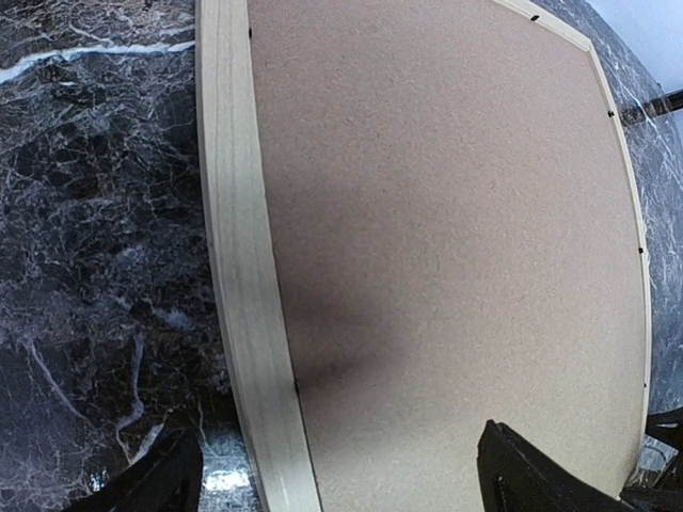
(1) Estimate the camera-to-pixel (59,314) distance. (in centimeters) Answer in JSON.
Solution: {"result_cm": 10.3}
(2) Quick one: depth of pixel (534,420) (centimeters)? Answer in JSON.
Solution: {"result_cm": 19.0}
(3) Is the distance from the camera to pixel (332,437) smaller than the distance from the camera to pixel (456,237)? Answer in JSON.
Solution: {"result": true}
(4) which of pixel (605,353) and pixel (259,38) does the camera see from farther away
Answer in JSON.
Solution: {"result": "pixel (605,353)"}
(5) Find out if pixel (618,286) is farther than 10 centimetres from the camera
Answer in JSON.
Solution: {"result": true}
